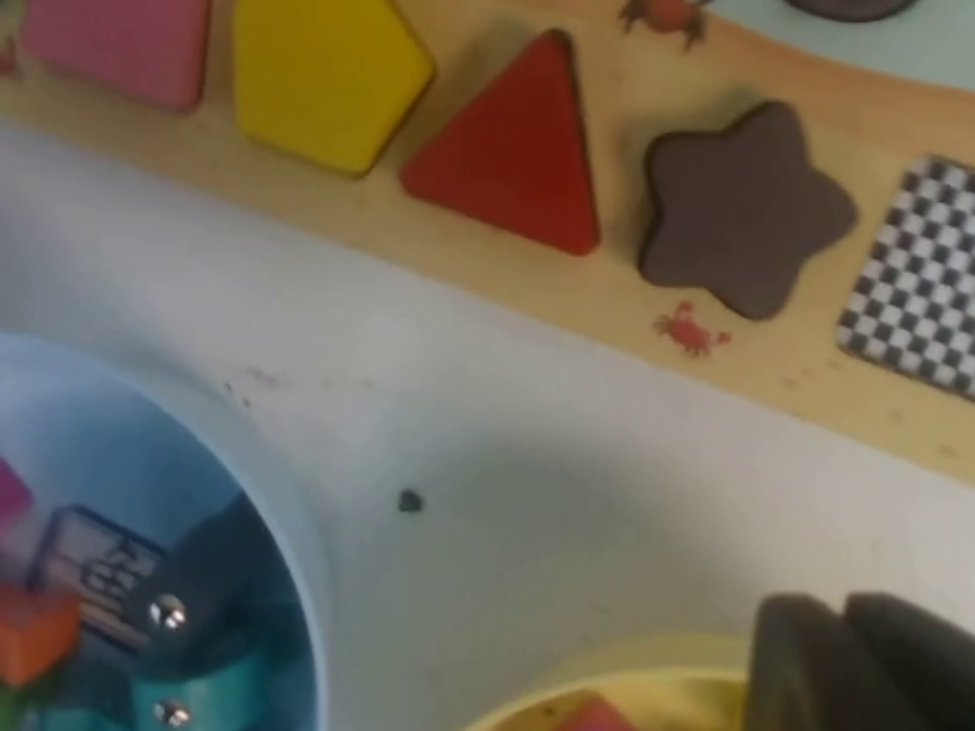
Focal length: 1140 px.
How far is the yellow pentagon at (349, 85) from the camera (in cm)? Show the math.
True size ≈ 3.4 cm
Endpoints: (235, 85), (425, 85)
Size in the image = 425 - 235 = 190 px
Distance from the camera = focal length · true size / size in the image = 1140 · 3.4 / 190 = 20.4 cm
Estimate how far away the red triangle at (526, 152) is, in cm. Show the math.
True size ≈ 2.9 cm
Endpoints: (474, 100), (597, 223)
Size in the image = √((597 - 474)² + (223 - 100)²) = 174 px
Distance from the camera = focal length · true size / size in the image = 1140 · 2.9 / 174 = 19.0 cm
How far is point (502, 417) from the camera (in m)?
0.217
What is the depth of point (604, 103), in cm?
19.6
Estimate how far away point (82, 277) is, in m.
0.234
